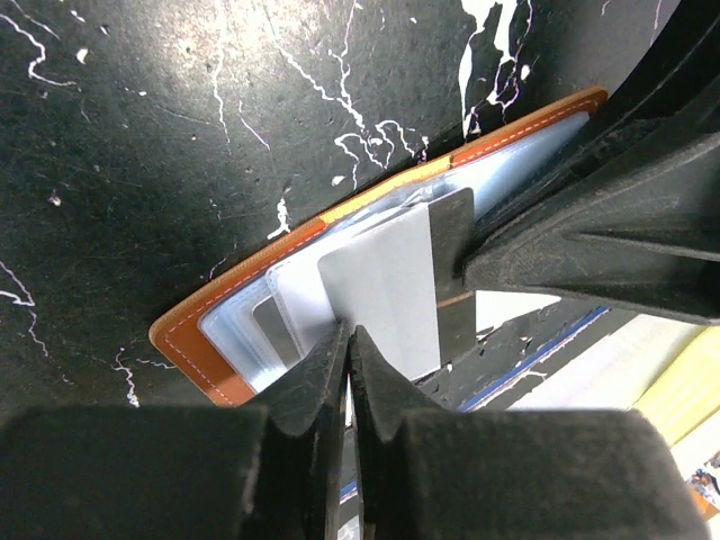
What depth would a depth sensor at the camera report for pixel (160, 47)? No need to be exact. 3 in, roughly.
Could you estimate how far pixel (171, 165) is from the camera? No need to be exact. Its depth is about 4 in.
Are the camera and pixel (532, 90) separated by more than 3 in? yes
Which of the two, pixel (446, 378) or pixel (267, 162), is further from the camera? pixel (446, 378)
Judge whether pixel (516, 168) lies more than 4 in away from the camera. yes
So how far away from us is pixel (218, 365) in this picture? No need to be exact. Approximately 5 in.
